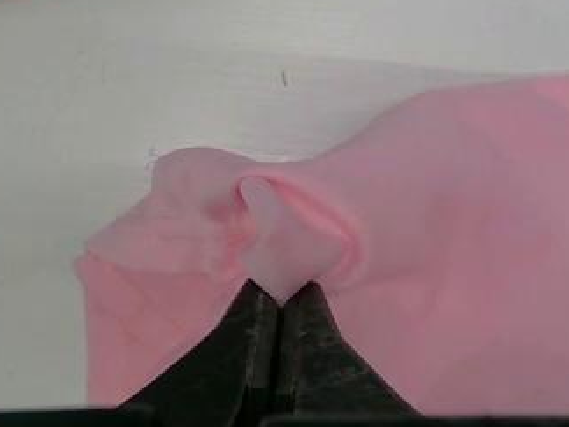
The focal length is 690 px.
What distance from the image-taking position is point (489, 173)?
10.63 inches

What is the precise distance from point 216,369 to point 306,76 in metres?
0.219

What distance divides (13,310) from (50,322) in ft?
0.060

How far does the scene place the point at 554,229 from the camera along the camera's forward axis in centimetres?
26.7

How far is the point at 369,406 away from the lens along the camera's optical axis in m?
0.079

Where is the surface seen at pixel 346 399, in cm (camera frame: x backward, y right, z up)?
(-8.1, 0.7, -2.2)

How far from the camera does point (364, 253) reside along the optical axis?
0.254 m

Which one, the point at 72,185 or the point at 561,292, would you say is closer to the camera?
the point at 561,292

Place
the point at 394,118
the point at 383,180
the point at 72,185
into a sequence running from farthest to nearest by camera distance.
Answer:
the point at 72,185
the point at 394,118
the point at 383,180

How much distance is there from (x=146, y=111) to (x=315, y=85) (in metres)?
0.075

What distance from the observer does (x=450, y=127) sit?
276mm

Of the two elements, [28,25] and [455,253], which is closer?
[455,253]

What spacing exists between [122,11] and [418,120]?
14.1 cm

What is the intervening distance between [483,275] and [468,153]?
4.9 cm

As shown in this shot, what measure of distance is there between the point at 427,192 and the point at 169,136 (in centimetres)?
11.6

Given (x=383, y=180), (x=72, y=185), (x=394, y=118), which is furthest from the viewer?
(x=72, y=185)

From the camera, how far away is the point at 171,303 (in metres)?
0.273

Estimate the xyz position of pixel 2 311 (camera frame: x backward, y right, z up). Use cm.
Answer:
(-31.2, -12.6, -4.4)

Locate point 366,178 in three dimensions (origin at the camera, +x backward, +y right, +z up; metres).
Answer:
(-0.262, 0.031, 0.013)

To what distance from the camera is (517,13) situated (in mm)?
282

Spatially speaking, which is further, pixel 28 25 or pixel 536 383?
pixel 28 25

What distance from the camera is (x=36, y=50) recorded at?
0.316 meters

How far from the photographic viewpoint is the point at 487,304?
271 millimetres
